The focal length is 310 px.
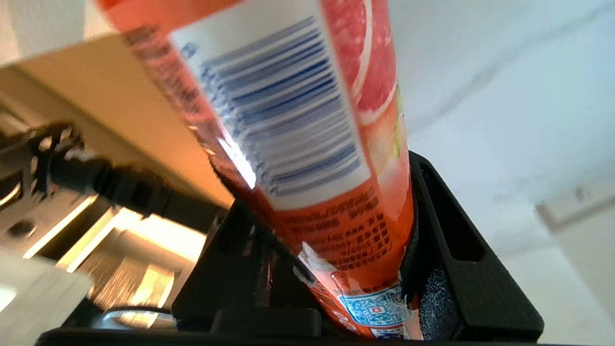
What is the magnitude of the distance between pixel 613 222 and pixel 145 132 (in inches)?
46.08

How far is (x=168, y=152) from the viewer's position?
3.438 feet

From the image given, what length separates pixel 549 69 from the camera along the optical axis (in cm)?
43.8

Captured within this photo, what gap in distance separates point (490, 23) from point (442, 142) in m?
0.19

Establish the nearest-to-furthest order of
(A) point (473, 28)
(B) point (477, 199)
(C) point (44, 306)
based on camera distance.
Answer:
1. (C) point (44, 306)
2. (A) point (473, 28)
3. (B) point (477, 199)

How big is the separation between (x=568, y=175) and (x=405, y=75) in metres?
0.34

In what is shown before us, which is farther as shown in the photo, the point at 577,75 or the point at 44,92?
the point at 44,92

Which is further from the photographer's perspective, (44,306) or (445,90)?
(445,90)

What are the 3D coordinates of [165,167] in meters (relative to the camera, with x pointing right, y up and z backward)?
(-0.501, 0.031, -1.096)

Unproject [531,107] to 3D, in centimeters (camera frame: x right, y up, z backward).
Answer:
(34.4, 10.7, -47.4)

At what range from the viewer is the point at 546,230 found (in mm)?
593

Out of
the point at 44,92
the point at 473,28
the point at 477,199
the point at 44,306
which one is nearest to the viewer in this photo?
the point at 44,306

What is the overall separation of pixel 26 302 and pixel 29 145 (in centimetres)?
28.3

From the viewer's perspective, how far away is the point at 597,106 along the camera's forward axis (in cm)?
45.2

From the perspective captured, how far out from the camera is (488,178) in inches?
22.17

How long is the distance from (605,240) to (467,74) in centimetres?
38.0

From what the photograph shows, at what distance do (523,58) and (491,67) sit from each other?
0.04 meters

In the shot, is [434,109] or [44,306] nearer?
[44,306]

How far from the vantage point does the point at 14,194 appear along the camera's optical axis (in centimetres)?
46.9

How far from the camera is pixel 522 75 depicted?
1.477ft

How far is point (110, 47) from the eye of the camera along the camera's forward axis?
34.04 inches

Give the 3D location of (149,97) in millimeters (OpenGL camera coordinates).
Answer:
(-473, 237, -932)

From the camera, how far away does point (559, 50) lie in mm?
421
